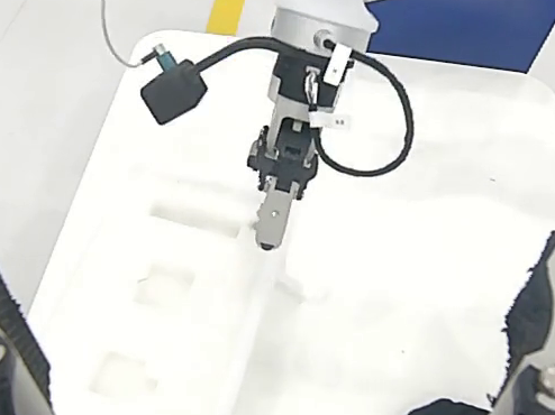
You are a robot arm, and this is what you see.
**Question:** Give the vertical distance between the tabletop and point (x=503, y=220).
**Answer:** 0.0 cm

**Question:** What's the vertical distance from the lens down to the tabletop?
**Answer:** 49.3 cm

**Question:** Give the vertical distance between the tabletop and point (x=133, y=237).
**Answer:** 3.3 cm

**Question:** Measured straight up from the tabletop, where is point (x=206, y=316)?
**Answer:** 3.3 cm

